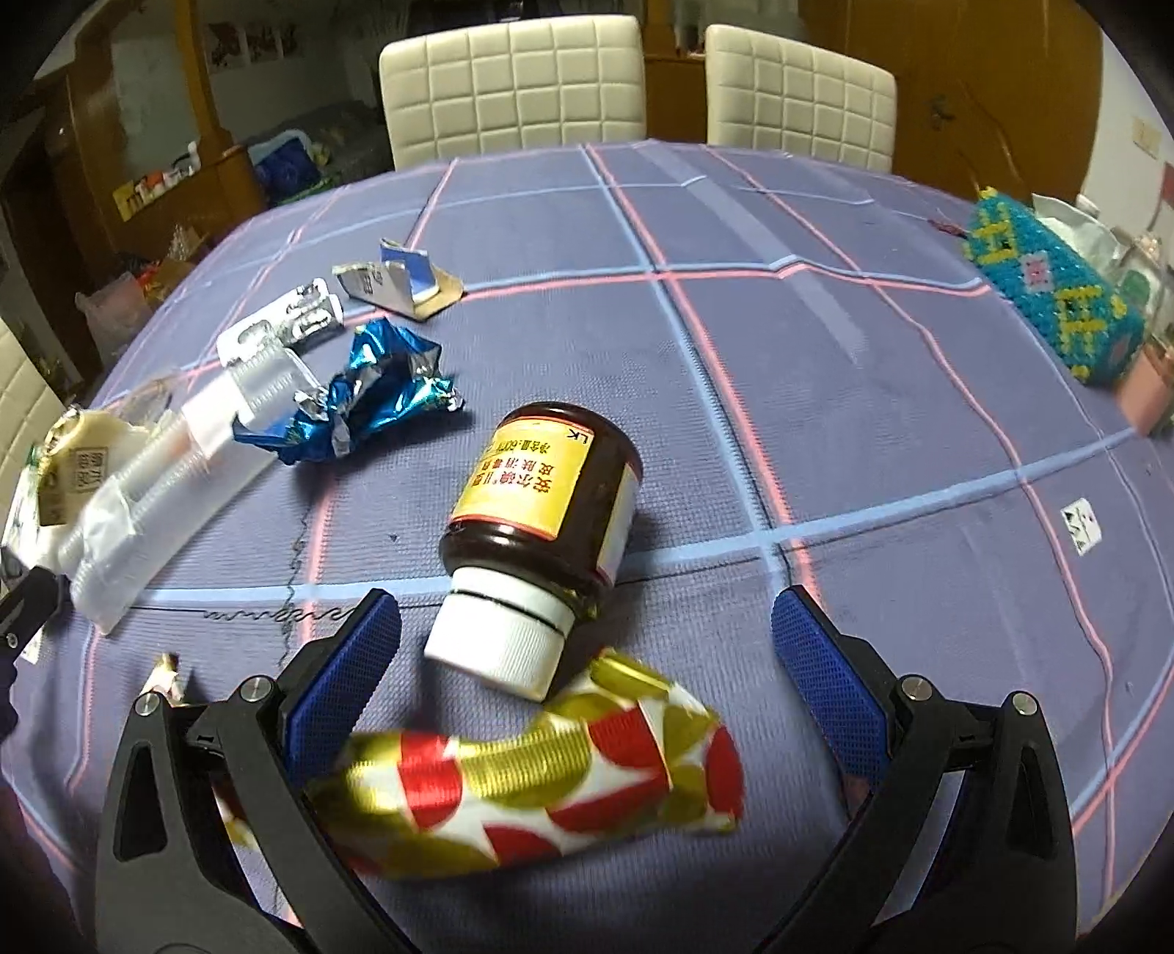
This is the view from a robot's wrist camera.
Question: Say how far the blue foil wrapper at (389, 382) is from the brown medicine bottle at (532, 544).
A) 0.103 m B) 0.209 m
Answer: A)

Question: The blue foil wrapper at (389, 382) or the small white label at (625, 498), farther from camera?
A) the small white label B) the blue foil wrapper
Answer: B)

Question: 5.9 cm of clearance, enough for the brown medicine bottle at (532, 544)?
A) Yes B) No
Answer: A)

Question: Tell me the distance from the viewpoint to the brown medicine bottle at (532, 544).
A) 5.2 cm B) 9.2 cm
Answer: B)

